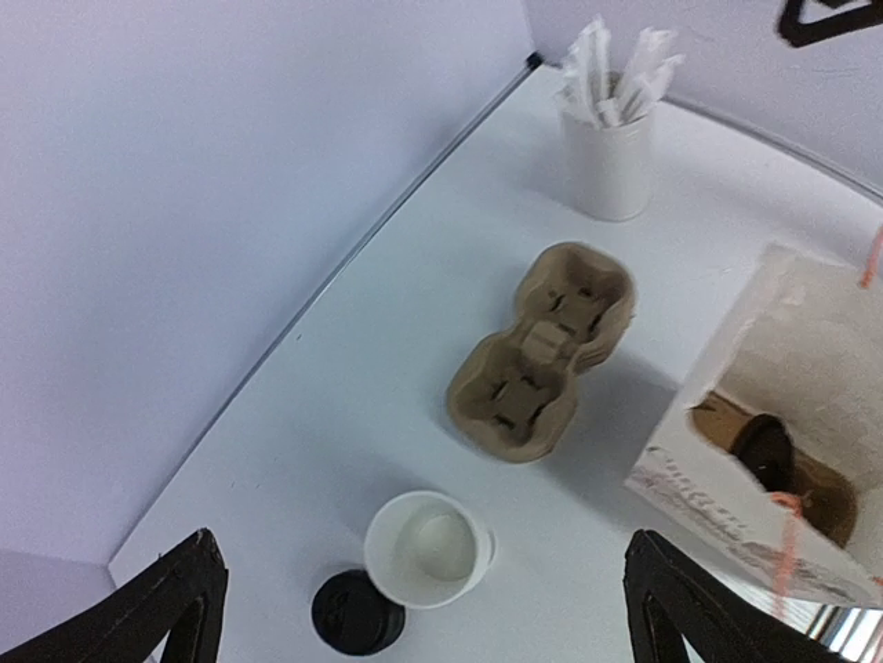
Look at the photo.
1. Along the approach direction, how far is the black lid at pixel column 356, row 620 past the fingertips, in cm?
About 17 centimetres, forward only.
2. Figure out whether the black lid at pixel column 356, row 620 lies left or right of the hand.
Looks like left.
